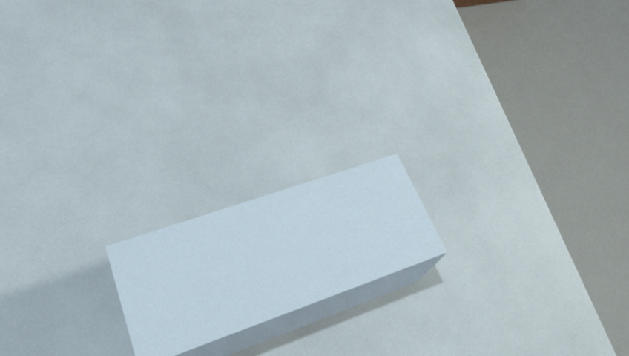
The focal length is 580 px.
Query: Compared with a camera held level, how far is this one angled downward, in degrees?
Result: 63
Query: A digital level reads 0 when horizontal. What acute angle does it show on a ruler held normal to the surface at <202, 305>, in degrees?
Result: 90
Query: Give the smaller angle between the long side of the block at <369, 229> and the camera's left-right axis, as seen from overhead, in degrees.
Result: 22
